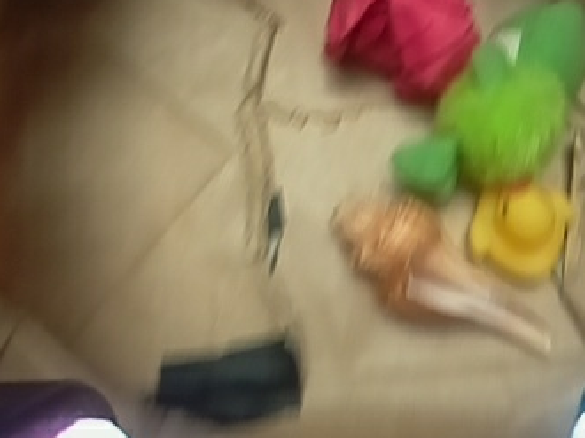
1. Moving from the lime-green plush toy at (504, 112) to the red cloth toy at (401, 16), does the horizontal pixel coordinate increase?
No
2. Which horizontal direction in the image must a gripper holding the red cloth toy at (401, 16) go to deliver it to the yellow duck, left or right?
Right
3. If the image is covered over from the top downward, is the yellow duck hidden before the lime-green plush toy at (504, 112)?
No
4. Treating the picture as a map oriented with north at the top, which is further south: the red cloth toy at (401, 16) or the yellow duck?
The yellow duck
